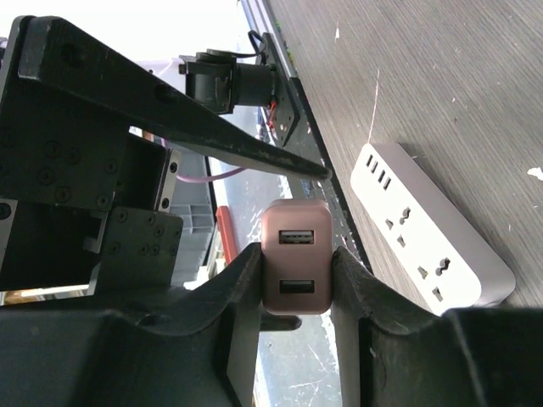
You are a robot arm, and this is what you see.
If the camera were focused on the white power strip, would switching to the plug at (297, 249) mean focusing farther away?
no

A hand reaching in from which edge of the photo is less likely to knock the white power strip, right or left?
left

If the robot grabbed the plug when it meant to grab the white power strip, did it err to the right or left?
left

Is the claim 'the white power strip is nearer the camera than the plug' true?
no

